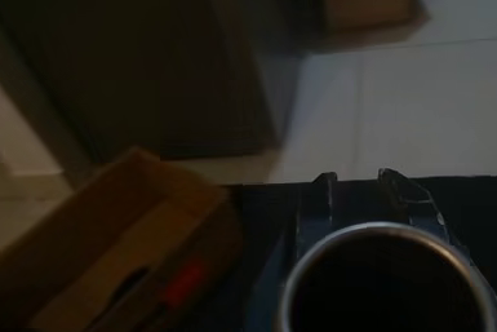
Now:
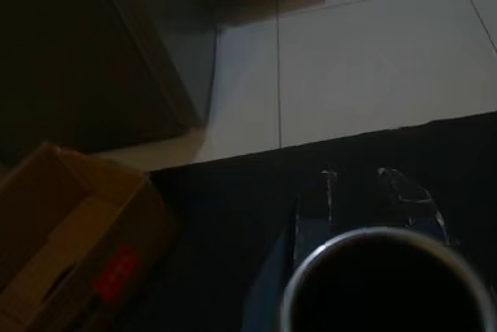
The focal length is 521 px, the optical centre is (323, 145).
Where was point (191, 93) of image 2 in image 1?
[273, 116]
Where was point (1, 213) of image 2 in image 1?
[85, 208]
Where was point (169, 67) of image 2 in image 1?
[258, 89]
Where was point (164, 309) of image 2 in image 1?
[225, 324]
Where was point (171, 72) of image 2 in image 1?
[258, 94]
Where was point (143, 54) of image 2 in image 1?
[236, 74]
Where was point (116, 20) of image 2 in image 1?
[217, 39]
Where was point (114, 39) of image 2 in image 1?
[211, 57]
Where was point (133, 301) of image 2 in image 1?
[196, 312]
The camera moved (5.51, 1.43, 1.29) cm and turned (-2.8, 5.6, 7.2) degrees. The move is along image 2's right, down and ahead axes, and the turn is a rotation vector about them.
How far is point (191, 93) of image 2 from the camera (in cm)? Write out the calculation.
In image 1: (273, 116)
Lens distortion: small
Corrected for the turn = (273, 116) rotated by (2.8, -5.6, -7.2) degrees = (216, 100)
Parallax in x = 216 − 191 = 25 px
Pixels from centre = 216 − 323 = -107 px
Depth = (focal length × move right − pixels from centre × move ahead) / parallax = (521 × 5.51 − (-107) × 1.29) / 25 = (2870.71 − (-138.03)) / 25 = 3008.74 / 25 = 120.3 cm
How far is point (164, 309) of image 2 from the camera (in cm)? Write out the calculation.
In image 1: (225, 324)
Lens distortion: small
Corrected for the turn = (225, 324) rotated by (2.8, -5.6, -7.2) degrees = (195, 314)
Parallax in x = 195 − 164 = 31 px
Pixels from centre = 195 − 323 = -128 px
Depth = (focal length × move right − pixels from centre × move ahead) / parallax = (521 × 5.51 − (-128) × 1.29) / 31 = (2870.71 − (-165.12)) / 31 = 3035.83 / 31 = 97.9 cm
